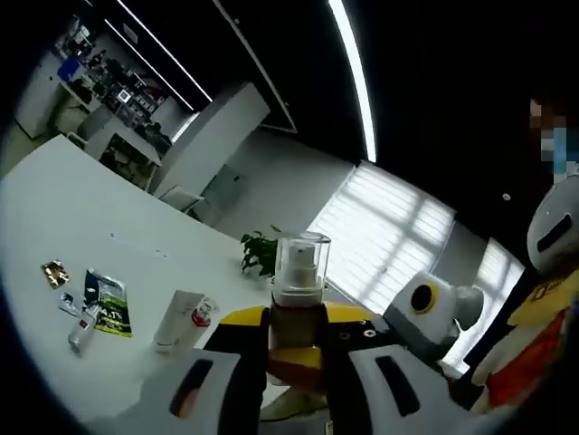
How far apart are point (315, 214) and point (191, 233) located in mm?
2023

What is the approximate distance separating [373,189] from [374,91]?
142.3 cm

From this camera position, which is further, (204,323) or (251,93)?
(251,93)

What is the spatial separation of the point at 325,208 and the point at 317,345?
2.726 metres

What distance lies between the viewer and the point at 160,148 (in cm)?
316.2

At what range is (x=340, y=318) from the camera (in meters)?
0.087

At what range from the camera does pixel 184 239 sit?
0.850 metres

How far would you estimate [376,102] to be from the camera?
6.205 ft

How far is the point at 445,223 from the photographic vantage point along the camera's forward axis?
81.27 inches

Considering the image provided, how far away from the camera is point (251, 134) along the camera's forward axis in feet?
13.327

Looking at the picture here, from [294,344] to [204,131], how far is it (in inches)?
120.12

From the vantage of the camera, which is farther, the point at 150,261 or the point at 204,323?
the point at 150,261

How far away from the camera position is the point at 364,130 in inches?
79.55

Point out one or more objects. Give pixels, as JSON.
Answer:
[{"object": "desk", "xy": [63, 208]}]

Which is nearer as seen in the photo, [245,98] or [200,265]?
[200,265]

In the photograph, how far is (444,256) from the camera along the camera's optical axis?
1.896m

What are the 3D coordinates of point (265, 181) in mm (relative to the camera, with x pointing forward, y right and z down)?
(3326, -498, -619)

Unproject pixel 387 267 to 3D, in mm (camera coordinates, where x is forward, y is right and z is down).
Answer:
(2197, 1212, 657)
